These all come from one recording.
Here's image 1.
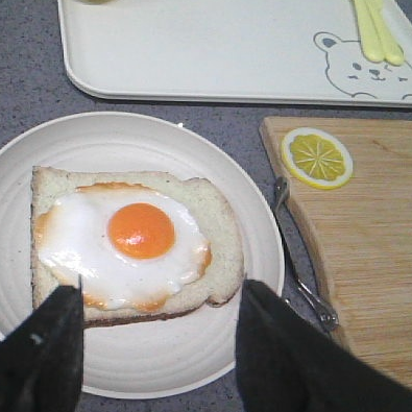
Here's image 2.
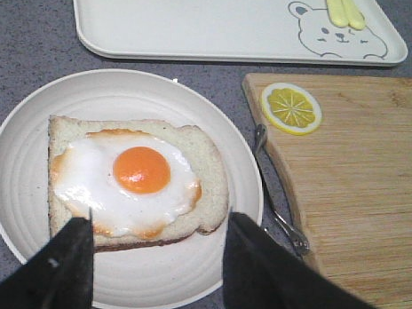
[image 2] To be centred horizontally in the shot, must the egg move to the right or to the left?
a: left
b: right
b: right
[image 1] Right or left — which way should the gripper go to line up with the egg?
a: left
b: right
a: left
